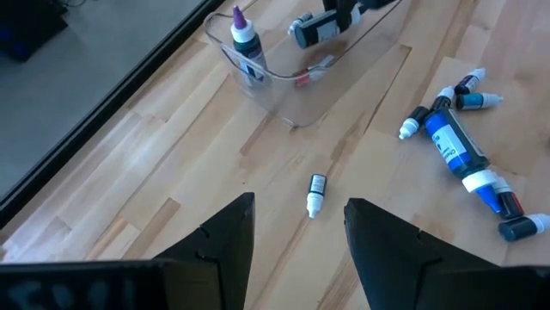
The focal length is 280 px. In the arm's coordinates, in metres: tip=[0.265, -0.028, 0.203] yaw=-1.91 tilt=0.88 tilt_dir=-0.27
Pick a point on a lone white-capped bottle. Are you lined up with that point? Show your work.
Lone white-capped bottle: pixel (317, 194)
Where the gripper would land if lowered straight down: (304, 276)
Offset right in the picture ≈ 0.018 m
Offset up in the picture ≈ 0.082 m
Picture right, in the arm's axes = (cos(yaw), sin(yaw)) = (cos(-1.91), sin(-1.91)) = (-0.333, -0.943)
Picture up, in the arm's axes = (-sin(yaw), cos(yaw)) = (0.943, -0.333)
Move = offset right × picture right + offset up × picture up = 0.018 × (-0.333, -0.943) + 0.082 × (0.943, -0.333) = (0.071, -0.044) m
New position = tip + move = (0.265, -0.028) + (0.071, -0.044) = (0.336, -0.072) m
Distance to move = √(0.071² + (-0.044)²) = 0.084 m
Lined up (within 0.02 m)? 0.084 ≥ 0.02, so no
